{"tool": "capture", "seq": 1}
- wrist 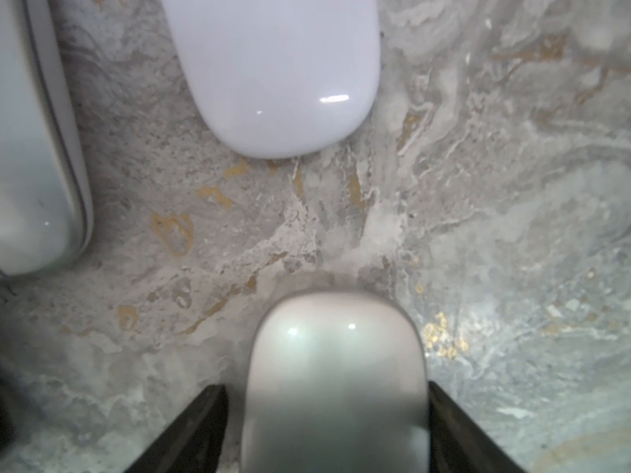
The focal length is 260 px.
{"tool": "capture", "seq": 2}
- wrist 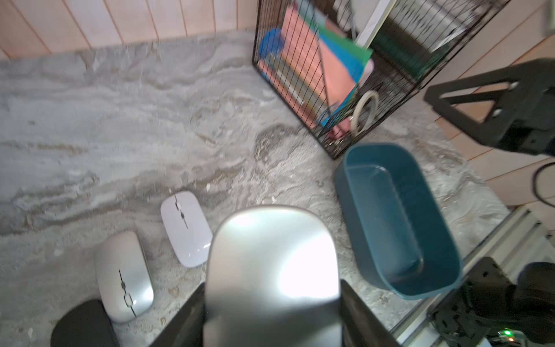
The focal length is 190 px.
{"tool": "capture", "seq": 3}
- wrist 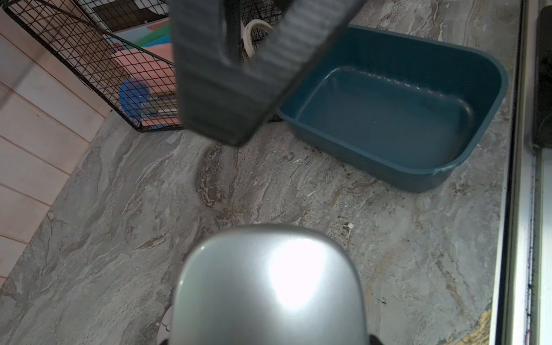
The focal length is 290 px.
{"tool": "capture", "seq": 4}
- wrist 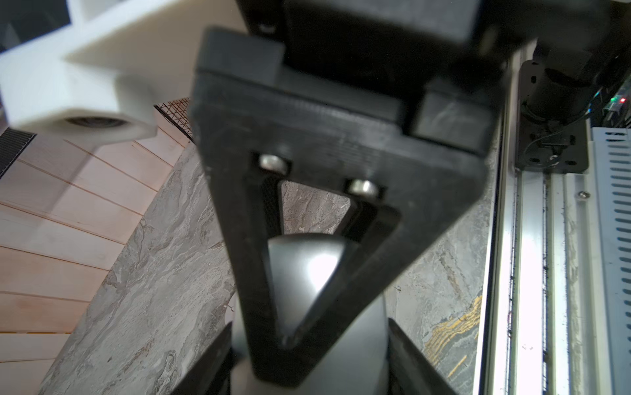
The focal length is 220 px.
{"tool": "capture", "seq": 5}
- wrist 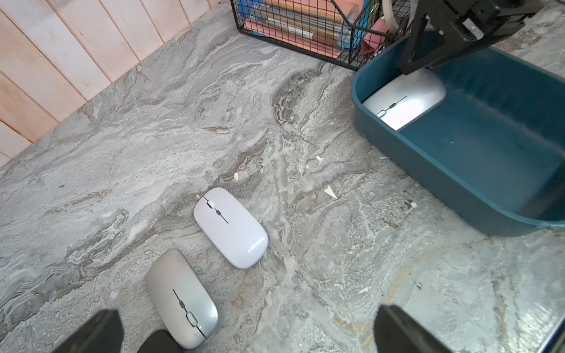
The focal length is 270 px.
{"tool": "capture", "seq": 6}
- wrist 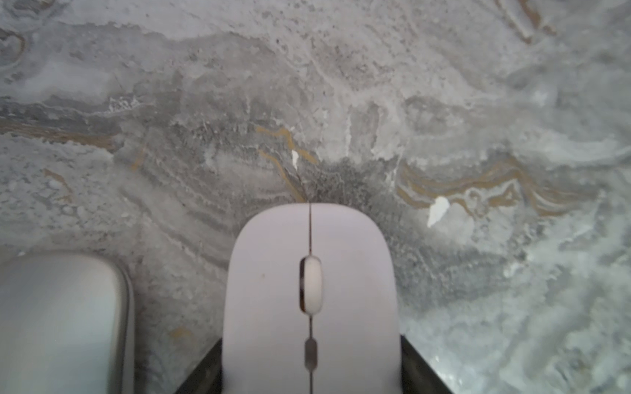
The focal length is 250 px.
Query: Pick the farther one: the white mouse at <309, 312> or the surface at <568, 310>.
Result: the surface at <568, 310>
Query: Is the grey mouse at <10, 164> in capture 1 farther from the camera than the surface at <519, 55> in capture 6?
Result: no
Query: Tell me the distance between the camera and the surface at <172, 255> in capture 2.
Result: 29.4 cm
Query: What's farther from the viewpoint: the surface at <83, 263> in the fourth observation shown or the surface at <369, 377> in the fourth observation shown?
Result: the surface at <83, 263> in the fourth observation shown
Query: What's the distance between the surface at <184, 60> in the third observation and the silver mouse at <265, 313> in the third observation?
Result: 5.8 cm
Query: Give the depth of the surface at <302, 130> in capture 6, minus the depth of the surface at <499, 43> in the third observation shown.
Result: -29.7 cm
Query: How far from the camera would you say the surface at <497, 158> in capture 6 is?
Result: 10.4 cm
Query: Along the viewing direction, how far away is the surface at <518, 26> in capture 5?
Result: 28.5 cm
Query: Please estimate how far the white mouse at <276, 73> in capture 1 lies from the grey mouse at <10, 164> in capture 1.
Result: 8.8 cm
